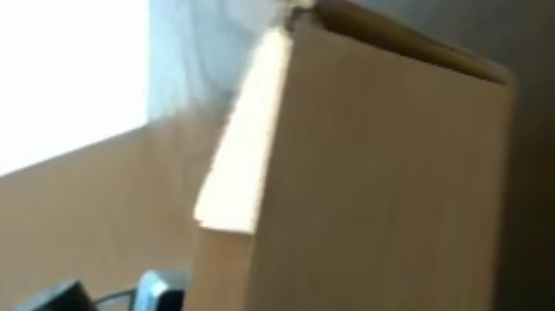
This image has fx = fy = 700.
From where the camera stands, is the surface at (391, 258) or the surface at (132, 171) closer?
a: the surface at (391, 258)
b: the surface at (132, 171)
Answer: a
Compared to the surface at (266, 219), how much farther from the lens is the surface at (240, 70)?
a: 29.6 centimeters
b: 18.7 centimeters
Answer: a
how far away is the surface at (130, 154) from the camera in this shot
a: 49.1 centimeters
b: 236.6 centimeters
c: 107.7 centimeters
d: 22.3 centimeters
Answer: c
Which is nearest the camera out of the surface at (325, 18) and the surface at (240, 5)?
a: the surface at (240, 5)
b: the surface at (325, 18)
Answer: b
